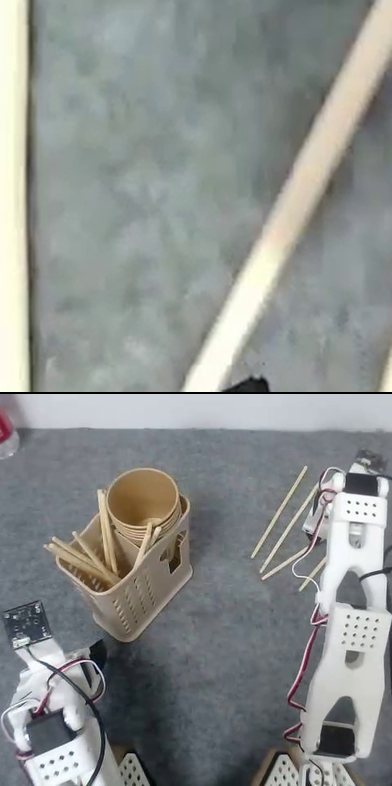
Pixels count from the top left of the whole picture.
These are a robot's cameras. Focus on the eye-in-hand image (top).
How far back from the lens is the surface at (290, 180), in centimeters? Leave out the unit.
14.6
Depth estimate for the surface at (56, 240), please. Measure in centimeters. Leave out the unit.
15.8
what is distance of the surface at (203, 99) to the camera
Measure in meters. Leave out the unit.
0.147
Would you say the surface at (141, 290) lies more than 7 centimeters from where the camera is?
yep
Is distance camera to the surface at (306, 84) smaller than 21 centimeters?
yep
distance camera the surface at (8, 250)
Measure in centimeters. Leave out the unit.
15.9
